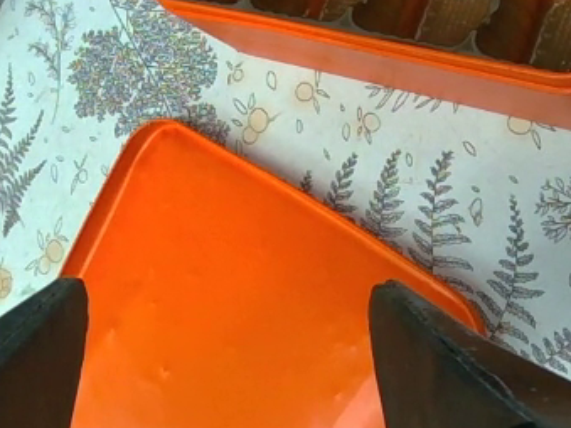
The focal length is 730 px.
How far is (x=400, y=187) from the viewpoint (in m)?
0.280

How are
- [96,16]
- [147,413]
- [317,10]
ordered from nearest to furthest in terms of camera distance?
[317,10]
[147,413]
[96,16]

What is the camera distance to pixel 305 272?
0.291 meters

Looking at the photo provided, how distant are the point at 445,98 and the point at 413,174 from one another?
0.100 ft

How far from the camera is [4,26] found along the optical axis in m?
0.410

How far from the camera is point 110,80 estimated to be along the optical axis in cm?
36.2

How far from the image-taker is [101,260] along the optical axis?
1.129ft

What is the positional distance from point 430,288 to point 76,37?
9.14 inches

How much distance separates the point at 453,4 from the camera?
274 millimetres

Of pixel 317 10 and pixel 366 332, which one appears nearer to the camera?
pixel 366 332

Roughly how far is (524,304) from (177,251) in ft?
0.482

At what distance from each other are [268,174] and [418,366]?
19.3 cm

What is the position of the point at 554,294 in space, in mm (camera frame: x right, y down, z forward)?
(89, 27, 249)

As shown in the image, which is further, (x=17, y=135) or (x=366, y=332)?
(x=17, y=135)

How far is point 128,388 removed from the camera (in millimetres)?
328

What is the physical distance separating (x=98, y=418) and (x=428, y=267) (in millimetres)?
171

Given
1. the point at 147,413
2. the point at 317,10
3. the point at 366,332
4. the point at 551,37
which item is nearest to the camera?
the point at 551,37

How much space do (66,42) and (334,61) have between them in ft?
0.585

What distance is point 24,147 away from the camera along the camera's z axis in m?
0.388

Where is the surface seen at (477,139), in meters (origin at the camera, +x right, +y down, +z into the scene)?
(0.069, -0.027, 0.268)

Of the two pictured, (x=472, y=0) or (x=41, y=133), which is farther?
(x=41, y=133)

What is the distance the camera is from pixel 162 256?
32.7 cm

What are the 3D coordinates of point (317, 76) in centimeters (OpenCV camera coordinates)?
(1.3, -5.7, 30.3)
